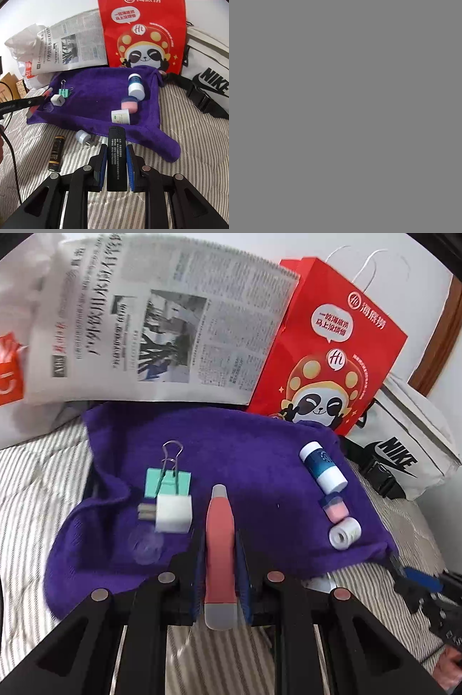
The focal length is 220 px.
closer one? pixel (388, 471) / pixel (211, 363)

pixel (211, 363)

Distance of pixel (259, 322) from the lens?

0.216 meters

Less than 0.2 meters between the lens and the purple towel at (251, 431)? True or false?

false

How much farther away does pixel (350, 386) sit than pixel (186, 359)?

0.080 meters

Tell me how far into the scene pixel (258, 478) sits, measured from the camera.

0.259 meters

Distance of pixel (259, 322) relative to pixel (192, 441)?

0.169 meters

What is the depth value of pixel (192, 441)?

0.263 meters

The purple towel at (251, 431) and pixel (186, 359): distance?

0.131 meters

